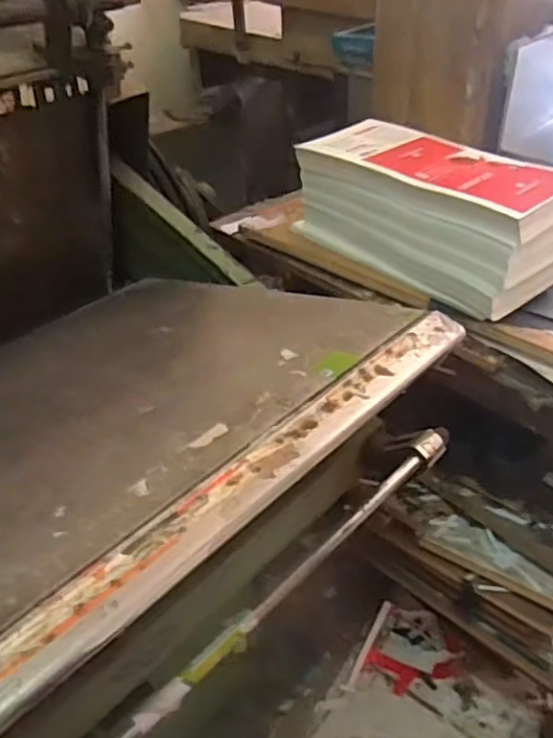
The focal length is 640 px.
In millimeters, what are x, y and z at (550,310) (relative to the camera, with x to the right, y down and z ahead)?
(390, -83, 884)

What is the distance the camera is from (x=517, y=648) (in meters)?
1.015

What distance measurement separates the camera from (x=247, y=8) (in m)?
1.882

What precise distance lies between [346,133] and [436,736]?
3.575 feet

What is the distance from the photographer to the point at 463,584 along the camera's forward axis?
101.3 cm

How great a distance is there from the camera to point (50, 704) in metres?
0.619

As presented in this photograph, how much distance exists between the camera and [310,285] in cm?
105.0

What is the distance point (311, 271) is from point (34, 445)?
0.561m

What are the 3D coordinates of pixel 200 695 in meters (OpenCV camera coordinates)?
(-0.138, 0.604, 1.176)

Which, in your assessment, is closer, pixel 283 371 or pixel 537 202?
pixel 283 371

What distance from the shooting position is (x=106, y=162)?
1002mm

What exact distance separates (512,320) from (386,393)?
1.100 feet

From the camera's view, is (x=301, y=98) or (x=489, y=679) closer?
(x=489, y=679)

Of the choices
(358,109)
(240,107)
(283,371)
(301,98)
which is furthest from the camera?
(240,107)

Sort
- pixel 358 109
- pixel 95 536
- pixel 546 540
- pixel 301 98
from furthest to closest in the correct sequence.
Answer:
pixel 301 98
pixel 358 109
pixel 546 540
pixel 95 536

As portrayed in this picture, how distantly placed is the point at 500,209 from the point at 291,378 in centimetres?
37.8

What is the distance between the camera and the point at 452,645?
127.3cm

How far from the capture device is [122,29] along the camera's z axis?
2280mm

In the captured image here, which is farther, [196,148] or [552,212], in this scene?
[196,148]

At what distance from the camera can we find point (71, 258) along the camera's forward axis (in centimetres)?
104.8

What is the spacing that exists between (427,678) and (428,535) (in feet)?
1.228

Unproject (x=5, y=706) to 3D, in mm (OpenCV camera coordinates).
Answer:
(-159, 200, 385)

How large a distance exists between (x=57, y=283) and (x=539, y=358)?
736 millimetres
